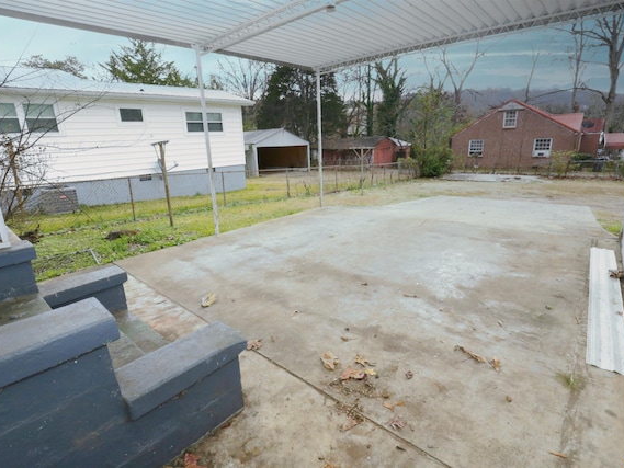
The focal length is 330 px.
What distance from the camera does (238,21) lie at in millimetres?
4946

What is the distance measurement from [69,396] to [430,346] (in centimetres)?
246

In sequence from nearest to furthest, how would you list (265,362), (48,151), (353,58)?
(265,362) < (353,58) < (48,151)

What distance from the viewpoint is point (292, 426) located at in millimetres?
1963

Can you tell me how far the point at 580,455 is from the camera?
1.78 metres

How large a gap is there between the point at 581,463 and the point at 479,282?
2.42 metres

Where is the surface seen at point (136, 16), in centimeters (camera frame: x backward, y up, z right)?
(-450, 305, -247)

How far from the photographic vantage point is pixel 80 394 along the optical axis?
1.37 meters

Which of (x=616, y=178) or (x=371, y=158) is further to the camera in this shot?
(x=371, y=158)

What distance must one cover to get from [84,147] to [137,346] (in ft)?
37.5

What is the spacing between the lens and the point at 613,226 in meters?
6.90

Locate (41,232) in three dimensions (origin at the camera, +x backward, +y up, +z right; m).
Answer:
(-7.09, 0.02, -6.06)

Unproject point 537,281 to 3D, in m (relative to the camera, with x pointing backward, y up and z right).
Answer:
(-4.02, -0.57, 2.73)

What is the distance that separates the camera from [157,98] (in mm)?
12105

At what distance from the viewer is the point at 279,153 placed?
28630 mm

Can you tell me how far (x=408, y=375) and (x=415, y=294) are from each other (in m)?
1.42

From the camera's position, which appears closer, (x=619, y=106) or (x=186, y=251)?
(x=186, y=251)

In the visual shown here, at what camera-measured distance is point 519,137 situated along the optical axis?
81.6 feet

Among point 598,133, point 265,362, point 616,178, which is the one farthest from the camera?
point 598,133

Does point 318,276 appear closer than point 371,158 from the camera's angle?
Yes

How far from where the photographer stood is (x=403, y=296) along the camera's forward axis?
3.65 m

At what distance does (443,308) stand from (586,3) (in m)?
5.19

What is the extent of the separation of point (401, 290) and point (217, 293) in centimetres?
216
